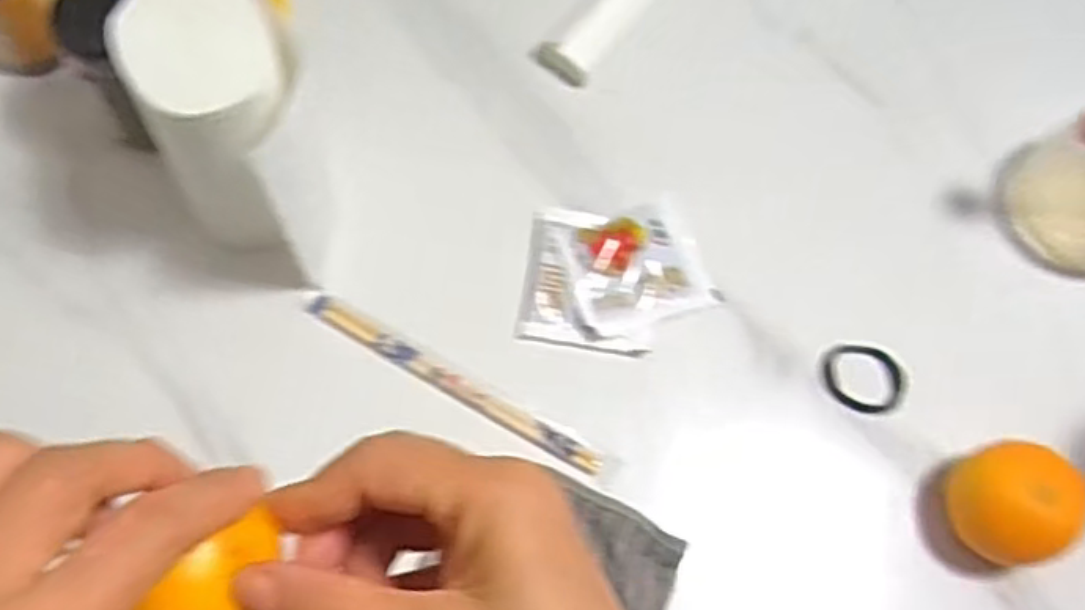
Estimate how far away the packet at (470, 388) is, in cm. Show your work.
Edge pixels: (310, 299), (604, 471)
True size ≈ 20.5 cm
Size in the image = sqrt((604 - 310)^2 + (471 - 299)^2) = 341 px
Focal length ≈ 960 px
Depth = focal length * true size / size in the image = 960 * 20.5 / 341 = 57.7 cm
